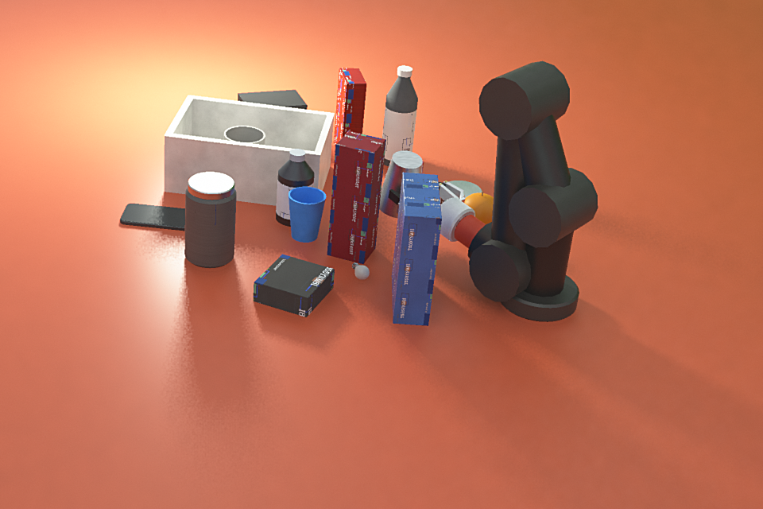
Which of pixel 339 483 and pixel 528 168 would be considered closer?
pixel 339 483

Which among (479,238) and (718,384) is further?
(479,238)

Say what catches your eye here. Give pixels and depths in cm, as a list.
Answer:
- bulb (361, 271): 233.4 cm
- box (293, 285): 223.7 cm

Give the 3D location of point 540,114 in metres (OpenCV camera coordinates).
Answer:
(0.260, -0.229, 2.159)

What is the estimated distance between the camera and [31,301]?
219.7 cm

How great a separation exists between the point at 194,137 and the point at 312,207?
0.291 meters

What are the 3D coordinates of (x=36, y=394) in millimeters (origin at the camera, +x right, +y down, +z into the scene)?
(-516, 210, 1978)

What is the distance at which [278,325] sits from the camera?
2.199m

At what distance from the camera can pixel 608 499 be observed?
188.4 centimetres

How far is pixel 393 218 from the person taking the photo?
8.403ft

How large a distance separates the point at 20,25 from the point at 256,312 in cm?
140.1

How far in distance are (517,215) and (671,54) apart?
4.753 feet

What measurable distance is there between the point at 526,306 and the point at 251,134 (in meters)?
0.702

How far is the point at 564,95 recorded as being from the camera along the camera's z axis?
86.77 inches

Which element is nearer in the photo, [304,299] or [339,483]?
[339,483]

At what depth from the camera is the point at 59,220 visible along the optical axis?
2438 millimetres

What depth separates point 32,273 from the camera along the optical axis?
7.456 feet

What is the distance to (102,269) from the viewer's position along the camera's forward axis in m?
2.304
